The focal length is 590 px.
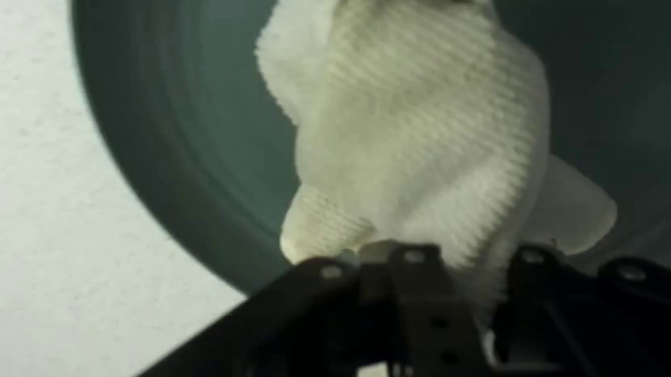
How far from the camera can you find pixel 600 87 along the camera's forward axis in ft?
0.702

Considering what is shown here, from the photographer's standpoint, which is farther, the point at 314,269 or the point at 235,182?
the point at 235,182

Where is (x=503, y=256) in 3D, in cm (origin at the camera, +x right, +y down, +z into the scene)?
(3.6, 1.5, 13.0)

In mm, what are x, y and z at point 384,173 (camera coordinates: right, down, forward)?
(12, -4, 142)

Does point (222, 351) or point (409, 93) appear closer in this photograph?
point (222, 351)

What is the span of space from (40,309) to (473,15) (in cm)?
34.8

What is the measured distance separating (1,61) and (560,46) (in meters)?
0.240

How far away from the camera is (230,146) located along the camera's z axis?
0.873 ft

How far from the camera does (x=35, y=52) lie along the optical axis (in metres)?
0.260

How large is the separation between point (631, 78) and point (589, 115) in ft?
0.062

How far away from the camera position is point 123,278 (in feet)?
1.116

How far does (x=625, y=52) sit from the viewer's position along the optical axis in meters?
0.205

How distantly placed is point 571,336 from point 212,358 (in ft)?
0.187

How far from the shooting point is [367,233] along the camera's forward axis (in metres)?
0.162

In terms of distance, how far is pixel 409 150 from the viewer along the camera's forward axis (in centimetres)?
13.7

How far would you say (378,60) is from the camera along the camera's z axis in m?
0.134

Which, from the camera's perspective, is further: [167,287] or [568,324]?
[167,287]
